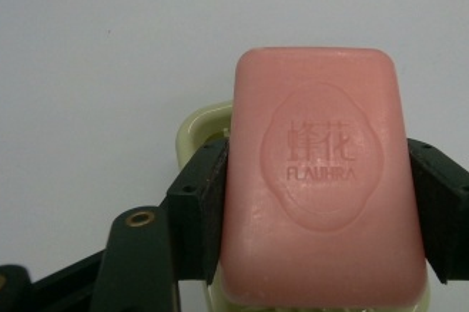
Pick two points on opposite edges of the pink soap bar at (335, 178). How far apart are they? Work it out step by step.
Physical size ≈ 4.4 cm
Opposite edges: (228, 178), (411, 178)
Size in the image = 411 - 228 = 183 px
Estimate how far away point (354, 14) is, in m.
0.240
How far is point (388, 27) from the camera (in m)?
0.234
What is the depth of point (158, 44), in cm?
22.1
